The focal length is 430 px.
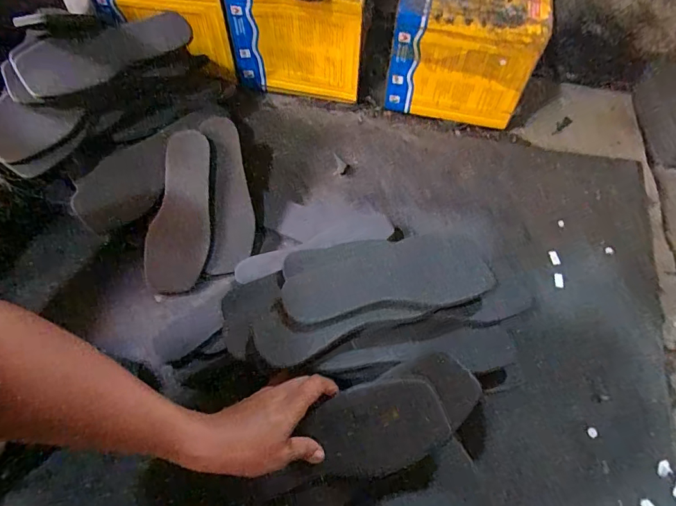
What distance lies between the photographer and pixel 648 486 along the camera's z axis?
1.805 ft

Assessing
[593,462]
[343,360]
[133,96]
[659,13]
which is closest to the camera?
[343,360]

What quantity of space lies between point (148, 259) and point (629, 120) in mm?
957

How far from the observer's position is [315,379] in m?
0.47

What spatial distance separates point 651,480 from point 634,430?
0.06m

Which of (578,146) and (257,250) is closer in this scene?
(257,250)

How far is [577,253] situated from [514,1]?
0.45 meters

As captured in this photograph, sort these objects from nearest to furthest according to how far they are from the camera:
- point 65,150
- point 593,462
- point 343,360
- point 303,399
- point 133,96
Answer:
point 303,399, point 343,360, point 593,462, point 65,150, point 133,96

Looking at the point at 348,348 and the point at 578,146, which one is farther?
the point at 578,146

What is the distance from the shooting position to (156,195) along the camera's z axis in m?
0.68

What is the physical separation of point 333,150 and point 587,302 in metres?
0.52

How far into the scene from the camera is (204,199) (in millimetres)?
686

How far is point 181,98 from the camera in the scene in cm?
72.3

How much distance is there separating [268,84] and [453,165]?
16.65 inches

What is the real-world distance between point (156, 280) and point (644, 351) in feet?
2.47

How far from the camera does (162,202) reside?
682 millimetres

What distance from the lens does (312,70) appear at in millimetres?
879

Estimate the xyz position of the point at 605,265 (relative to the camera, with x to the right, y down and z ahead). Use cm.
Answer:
(44.9, 2.1, 72.8)

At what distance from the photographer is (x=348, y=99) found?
91.9cm

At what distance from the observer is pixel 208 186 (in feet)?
2.24

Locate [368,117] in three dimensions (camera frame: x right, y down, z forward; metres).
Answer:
(0.063, -0.280, 0.893)

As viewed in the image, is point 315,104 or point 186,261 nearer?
point 186,261

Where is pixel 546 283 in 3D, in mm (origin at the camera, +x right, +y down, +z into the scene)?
(341, 50, 707)
